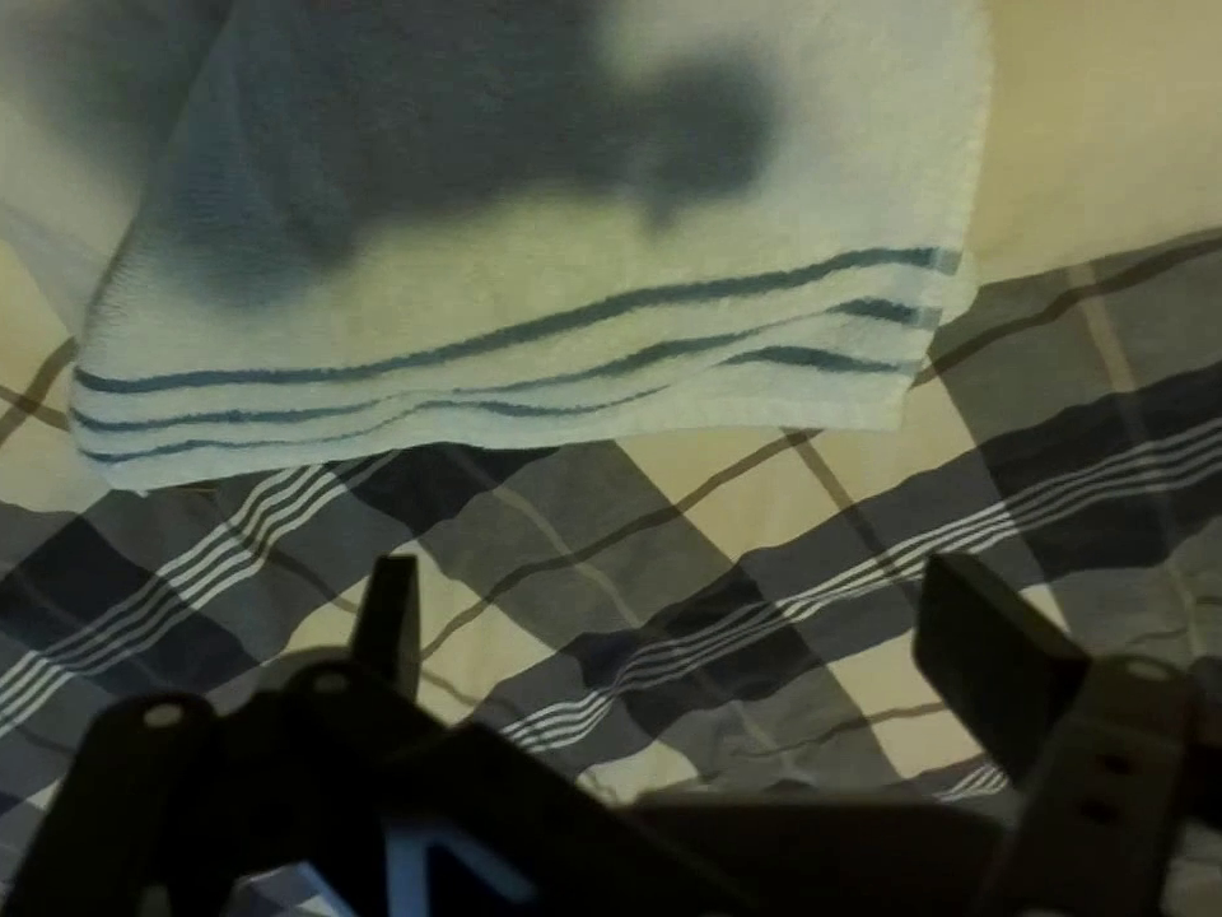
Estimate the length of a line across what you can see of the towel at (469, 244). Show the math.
Physical span: about 27.7 cm
Endpoints: (121, 244), (961, 244)
Span in pixels = 961 - 121 = 840 px
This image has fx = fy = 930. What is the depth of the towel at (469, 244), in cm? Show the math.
Depth = focal length * physical span / span in pixels = 930 * 27.7 / 840 = 30.7 cm
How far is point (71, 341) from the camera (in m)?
0.450
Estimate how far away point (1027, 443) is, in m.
0.535
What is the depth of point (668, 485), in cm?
54.9
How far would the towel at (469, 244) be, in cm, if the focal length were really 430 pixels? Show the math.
Depth = focal length * physical span / span in pixels = 430 * 27.7 / 840 = 14.2 cm
